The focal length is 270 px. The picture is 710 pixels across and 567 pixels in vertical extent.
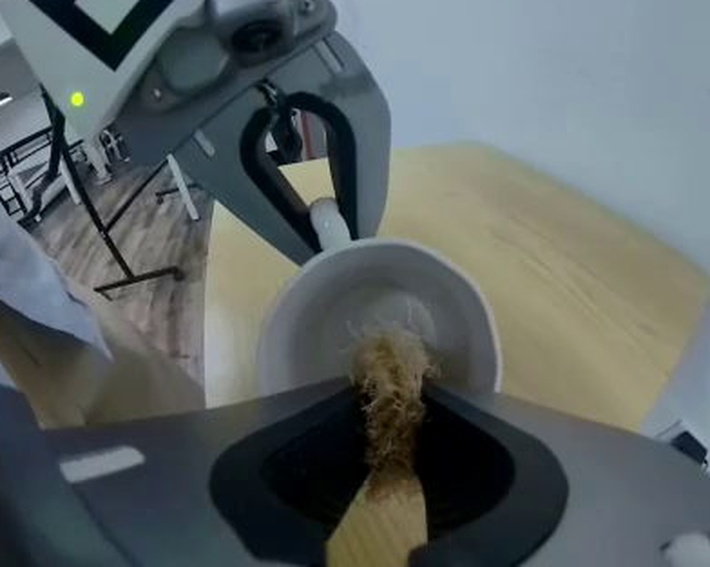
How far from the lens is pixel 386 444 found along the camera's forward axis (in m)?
0.100

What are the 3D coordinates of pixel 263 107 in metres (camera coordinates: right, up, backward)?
(-0.041, 0.073, -0.100)

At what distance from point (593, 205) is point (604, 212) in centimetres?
2.5

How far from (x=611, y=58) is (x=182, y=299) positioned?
1847 millimetres

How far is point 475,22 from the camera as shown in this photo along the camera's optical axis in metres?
0.410

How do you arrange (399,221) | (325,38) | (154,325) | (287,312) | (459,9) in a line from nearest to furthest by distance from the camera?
(325,38) → (287,312) → (399,221) → (459,9) → (154,325)

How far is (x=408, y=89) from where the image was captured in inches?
29.56

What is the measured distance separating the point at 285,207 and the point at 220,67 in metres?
0.068

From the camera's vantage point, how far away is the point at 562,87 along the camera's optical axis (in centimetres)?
32.5

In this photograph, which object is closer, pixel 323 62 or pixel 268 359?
pixel 323 62

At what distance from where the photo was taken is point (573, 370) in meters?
0.182

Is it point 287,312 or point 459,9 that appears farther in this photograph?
point 459,9

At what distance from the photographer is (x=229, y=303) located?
0.265m

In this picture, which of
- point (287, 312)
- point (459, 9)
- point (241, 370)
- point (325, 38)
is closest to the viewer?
point (325, 38)

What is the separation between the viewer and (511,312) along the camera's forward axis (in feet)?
0.761

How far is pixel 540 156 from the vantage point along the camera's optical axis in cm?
43.9

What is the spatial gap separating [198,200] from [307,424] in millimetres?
2646

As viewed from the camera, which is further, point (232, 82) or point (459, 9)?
point (459, 9)

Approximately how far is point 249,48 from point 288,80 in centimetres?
2.6

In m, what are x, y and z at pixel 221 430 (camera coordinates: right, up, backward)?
(-0.036, -0.040, -0.068)

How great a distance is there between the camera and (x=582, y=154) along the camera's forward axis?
35.3 cm

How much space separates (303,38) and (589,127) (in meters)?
0.513

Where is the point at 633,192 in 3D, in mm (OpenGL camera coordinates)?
(451, 134, -292)
